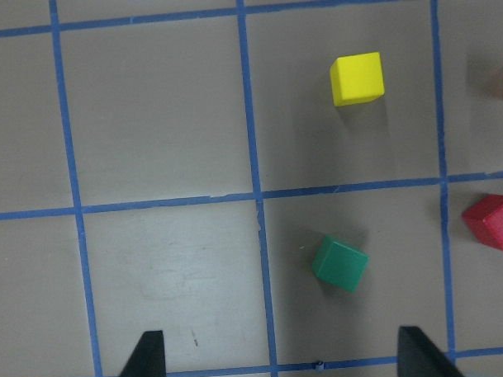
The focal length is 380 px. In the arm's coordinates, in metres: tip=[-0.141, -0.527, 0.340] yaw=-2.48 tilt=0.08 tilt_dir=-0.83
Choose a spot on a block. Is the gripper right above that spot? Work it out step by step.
Block: pixel (357, 78)
Where the gripper would land: (261, 233)
Gap right in the picture: about 0.111 m
Gap up in the picture: about 0.183 m
Picture right, in the arm's axes = (cos(yaw), sin(yaw)) = (cos(-2.48), sin(-2.48)) = (-0.789, -0.614)
Picture up, in the arm's axes = (-sin(yaw), cos(yaw)) = (0.614, -0.789)
Move = gap right * picture right + gap up * picture up = 0.111 * (-0.789, -0.614) + 0.183 * (0.614, -0.789) = (0.025, -0.213) m
Target = tip + move = (-0.141, -0.527) + (0.025, -0.213) = (-0.116, -0.740) m
Distance to move = sqrt(0.025^2 + (-0.213)^2) = 0.214 m
Lined up (within 0.02 m)? 0.214 >= 0.02, so no
